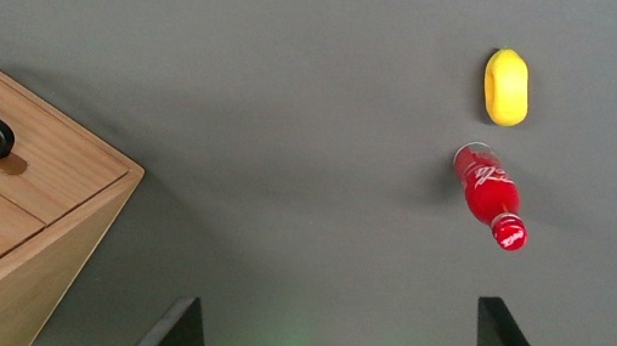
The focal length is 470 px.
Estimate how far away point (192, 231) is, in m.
0.617
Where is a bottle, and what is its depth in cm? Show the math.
Pixel: (492, 194)
Opposite edges: (472, 209), (512, 183)
Apparent span = √((512 − 472)² + (209 − 183)²) = 48 px
Physical span ≈ 4.9 cm
Distance = focal length × physical span / apparent span = 470 × 4.9 / 48 = 48.0 cm
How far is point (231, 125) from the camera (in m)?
0.569
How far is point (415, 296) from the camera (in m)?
0.643
